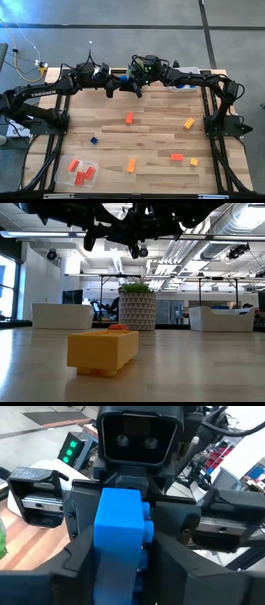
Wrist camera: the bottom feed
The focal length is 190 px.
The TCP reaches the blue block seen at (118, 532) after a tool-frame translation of 0.005 m to the left, 0.017 m up and 0.028 m back.
